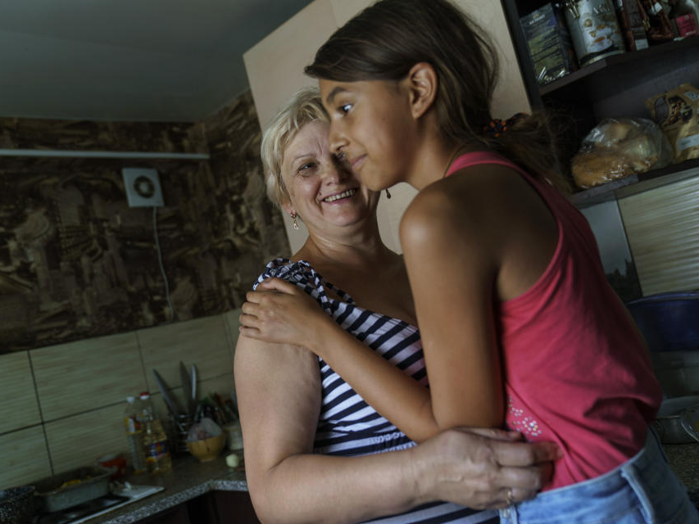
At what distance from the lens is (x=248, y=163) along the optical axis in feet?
9.66

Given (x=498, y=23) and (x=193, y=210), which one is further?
(x=193, y=210)

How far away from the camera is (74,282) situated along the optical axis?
264 centimetres

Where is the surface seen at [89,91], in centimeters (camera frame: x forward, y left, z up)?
(248, 105, 69)

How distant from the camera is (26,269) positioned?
8.24 feet

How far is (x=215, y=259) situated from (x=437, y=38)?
8.40ft

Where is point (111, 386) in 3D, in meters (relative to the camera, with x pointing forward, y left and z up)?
(2.56, 1.00, -0.52)

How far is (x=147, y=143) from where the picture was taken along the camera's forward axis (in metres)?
2.99

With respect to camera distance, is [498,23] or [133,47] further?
[133,47]

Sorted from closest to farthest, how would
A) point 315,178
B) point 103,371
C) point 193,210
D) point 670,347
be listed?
point 315,178 → point 670,347 → point 103,371 → point 193,210

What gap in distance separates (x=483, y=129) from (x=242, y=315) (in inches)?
17.4

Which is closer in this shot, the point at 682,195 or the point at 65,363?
the point at 682,195

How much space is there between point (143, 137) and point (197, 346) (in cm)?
105

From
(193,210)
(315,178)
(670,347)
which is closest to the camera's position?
(315,178)

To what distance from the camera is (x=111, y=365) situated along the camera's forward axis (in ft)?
8.48

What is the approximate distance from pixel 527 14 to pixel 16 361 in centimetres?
213

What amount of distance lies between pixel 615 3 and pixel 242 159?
1901 mm

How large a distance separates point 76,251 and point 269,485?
2139mm

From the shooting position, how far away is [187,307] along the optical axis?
3.00 m

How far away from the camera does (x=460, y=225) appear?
631 millimetres

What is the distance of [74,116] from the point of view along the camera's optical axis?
272 cm

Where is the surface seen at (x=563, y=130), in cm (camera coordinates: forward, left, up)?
(150, -52, 32)

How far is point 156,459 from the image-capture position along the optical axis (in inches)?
94.9
